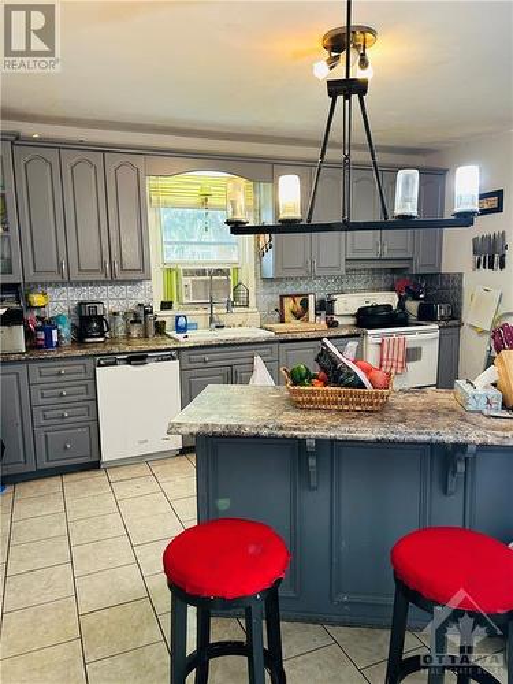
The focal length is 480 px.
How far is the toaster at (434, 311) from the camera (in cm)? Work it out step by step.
Edges: (417, 311), (452, 312)
True size ~ 35.8 cm
Apparent size = sqrt((452 - 417)**2 + (312 - 311)**2) = 35 px
Distance = focal length * true size / apparent size = 480 * 35.8 / 35 = 491.0 cm
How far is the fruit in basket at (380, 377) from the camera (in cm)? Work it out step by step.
Edges: (368, 377), (390, 377)
True size ~ 9.0 cm
Apparent size = 390 - 368 = 22 px
Distance = focal length * true size / apparent size = 480 * 9.0 / 22 = 196.4 cm
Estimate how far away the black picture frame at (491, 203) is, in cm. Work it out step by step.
Edges: (491, 190), (491, 214)
True size ~ 21.8 cm
Apparent size = 214 - 190 = 24 px
Distance = focal length * true size / apparent size = 480 * 21.8 / 24 = 436.0 cm
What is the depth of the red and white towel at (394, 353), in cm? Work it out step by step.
Edges: (393, 335), (393, 375)
True size ~ 38.1 cm
Apparent size = 375 - 335 = 40 px
Distance = focal length * true size / apparent size = 480 * 38.1 / 40 = 457.2 cm
